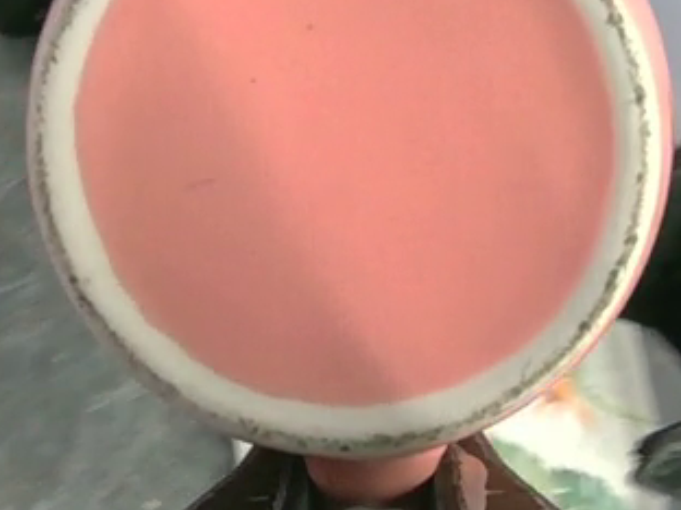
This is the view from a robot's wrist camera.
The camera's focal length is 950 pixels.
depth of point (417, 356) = 0.09 m
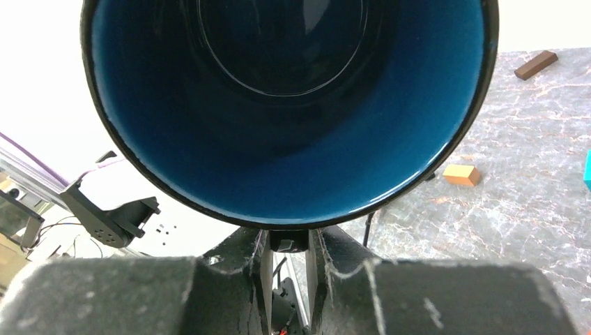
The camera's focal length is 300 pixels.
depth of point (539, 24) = 0.60 m
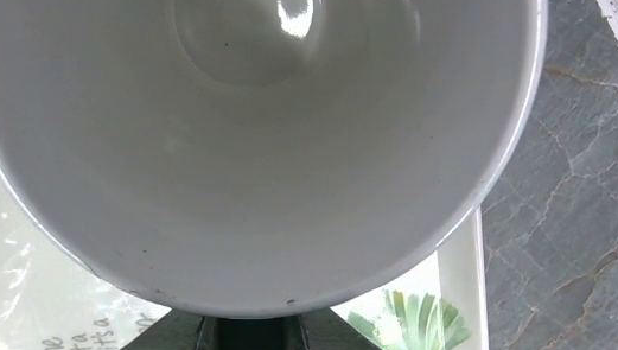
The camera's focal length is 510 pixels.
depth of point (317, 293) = 0.09 m
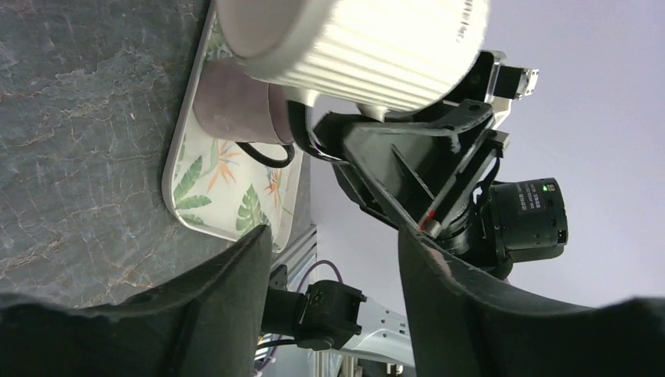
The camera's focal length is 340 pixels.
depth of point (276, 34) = 0.12 m
